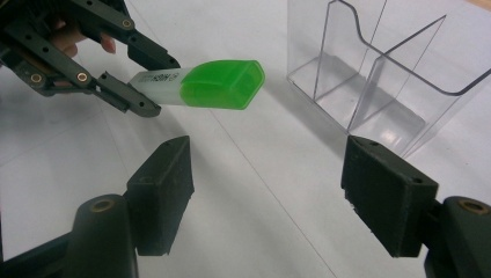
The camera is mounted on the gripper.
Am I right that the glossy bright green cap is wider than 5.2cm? No
